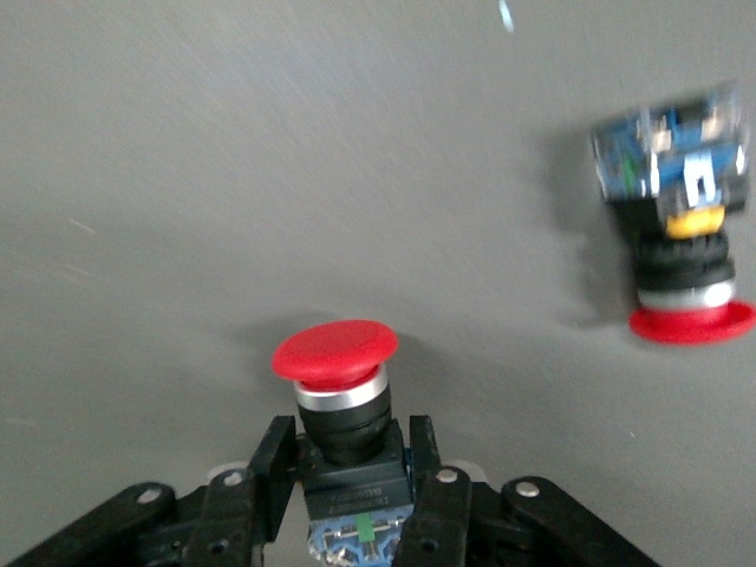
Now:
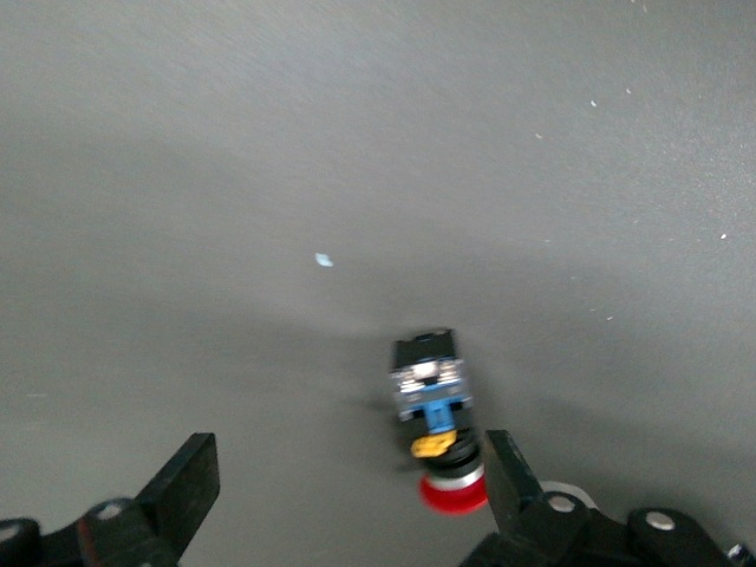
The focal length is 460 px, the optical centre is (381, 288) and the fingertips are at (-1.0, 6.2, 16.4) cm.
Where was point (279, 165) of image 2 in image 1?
out of view
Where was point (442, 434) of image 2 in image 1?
[706, 210]
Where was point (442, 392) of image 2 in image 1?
[707, 146]
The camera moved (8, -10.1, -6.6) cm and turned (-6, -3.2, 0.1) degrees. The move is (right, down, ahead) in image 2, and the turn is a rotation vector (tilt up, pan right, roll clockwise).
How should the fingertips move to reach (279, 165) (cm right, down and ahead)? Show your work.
Match in image 1: out of view, so can't triangulate
Depth ≈ 20.3 cm
Right of the camera = (x − centre x) × depth / focal length = (279 − 381) × 20.3 / 460 = -4.5 cm
Down from the camera = (y − centre y) × depth / focal length = (165 − 288) × 20.3 / 460 = -5.4 cm
Offset = (right, down, depth) − fingertips = (-4.5, -5.4, 20.3) − (-1.0, 6.2, 16.4) = (-3.5, -11.6, 3.9) cm
Between the fingers? no
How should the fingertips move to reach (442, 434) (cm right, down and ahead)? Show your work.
Match in image 1: (706, 210)
Lens distortion: small
Without the rotation = (706, 210) rotated by (6, 3.2, -0.1) degrees = (755, 154)
Shift in x = 755 − 442 = 313 px
Pixels from centre = 755 − 381 = 374 px
Depth = (focal length × move right − pixels from centre × move ahead) / shift = (460 × 8 − 374 × (-6.6)) / 313 = (3680 − (-2468.4)) / 313 = 6148.4 / 313 = 19.6 cm
Right of the camera = (x − centre x) × depth / focal length = (442 − 381) × 19.6 / 460 = 2.6 cm
Down from the camera = (y − centre y) × depth / focal length = (434 − 288) × 19.6 / 460 = 6.2 cm
Offset = (right, down, depth) − fingertips = (2.6, 6.2, 19.6) − (-1.0, 6.2, 16.4) = (3.6, 0.0, 3.2) cm
Between the fingers? no
